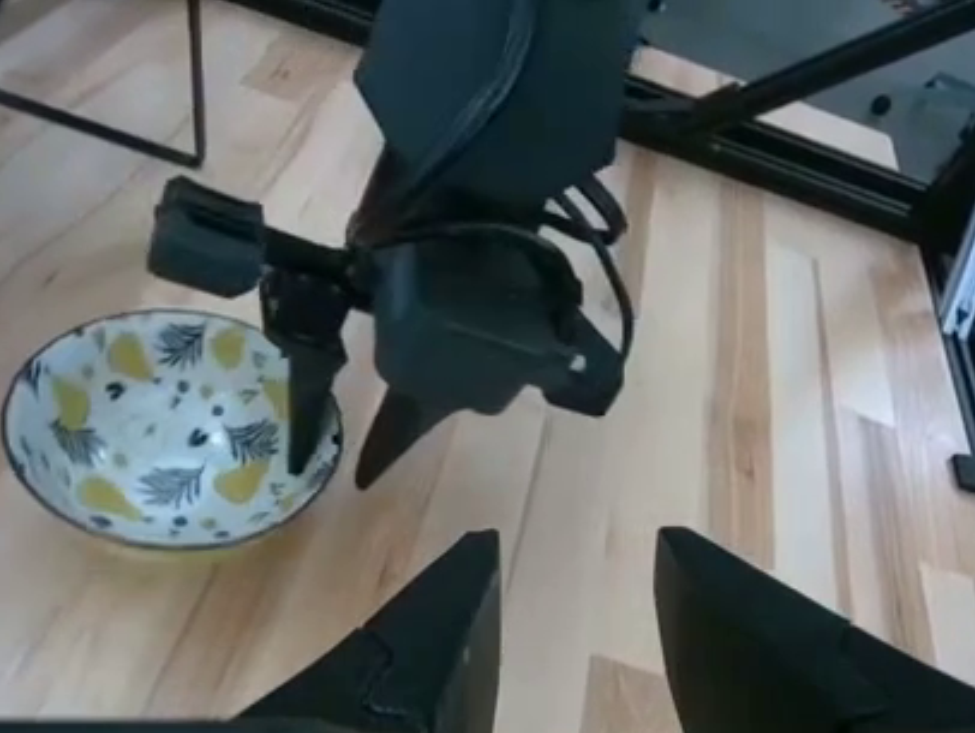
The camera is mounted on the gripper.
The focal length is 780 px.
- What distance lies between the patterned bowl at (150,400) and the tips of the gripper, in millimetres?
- Around 279 millimetres, I'd say.
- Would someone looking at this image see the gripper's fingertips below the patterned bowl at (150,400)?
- Yes.
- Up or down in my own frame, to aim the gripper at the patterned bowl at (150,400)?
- It's down in the gripper's frame.
